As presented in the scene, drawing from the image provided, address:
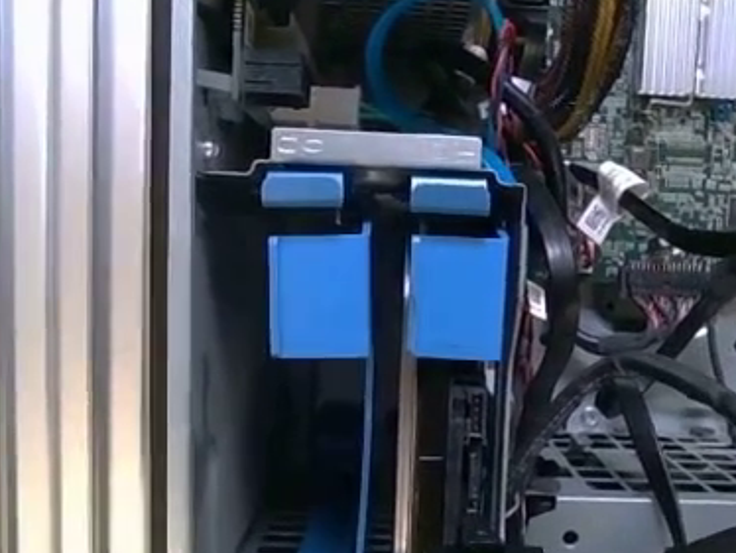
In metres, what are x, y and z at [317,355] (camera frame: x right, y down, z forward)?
(-0.010, 0.017, 0.165)

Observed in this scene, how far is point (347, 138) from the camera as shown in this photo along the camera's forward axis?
6.49 inches

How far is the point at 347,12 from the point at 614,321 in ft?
0.502

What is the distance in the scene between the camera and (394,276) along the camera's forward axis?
171 millimetres

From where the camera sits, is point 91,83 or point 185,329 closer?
point 185,329

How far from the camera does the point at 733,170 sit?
294 mm

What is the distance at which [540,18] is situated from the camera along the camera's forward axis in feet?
0.915

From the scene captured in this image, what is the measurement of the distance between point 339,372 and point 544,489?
10.8 cm

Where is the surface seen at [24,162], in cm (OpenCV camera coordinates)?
(-13.7, -4.5, 32.4)

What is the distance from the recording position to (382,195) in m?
0.168

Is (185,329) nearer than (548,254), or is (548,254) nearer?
(185,329)

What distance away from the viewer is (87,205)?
324mm

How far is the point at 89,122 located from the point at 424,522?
22.8 cm

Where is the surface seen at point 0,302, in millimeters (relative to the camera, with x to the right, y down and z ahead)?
(-148, 11, 325)

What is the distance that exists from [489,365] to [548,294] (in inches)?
1.57

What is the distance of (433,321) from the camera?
16.4 centimetres

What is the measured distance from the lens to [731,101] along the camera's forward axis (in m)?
0.292

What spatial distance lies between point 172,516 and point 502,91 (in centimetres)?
13.7

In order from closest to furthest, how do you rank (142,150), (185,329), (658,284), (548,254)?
(185,329), (548,254), (658,284), (142,150)

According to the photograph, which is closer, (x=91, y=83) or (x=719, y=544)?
(x=719, y=544)

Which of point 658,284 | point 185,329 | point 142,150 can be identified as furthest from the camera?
point 142,150

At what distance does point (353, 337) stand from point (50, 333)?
0.204 meters

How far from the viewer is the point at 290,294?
165mm
